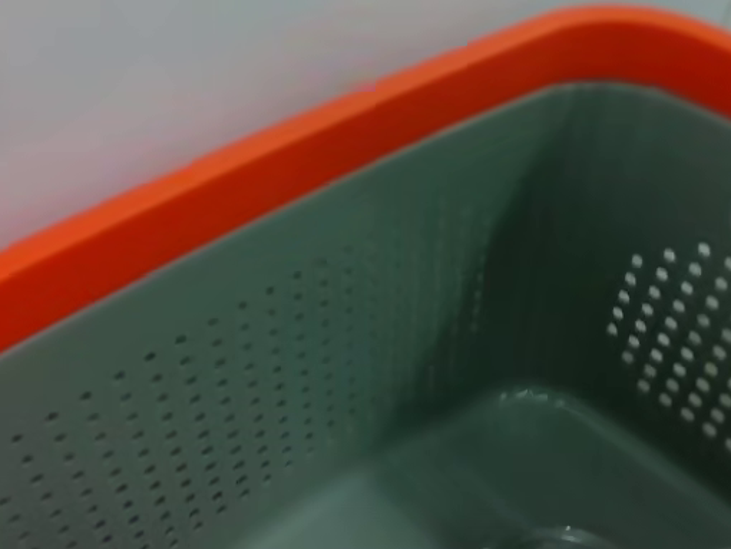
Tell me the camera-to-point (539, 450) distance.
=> 0.38 meters
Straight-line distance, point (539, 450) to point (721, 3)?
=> 0.24 meters
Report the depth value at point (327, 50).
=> 0.27 meters
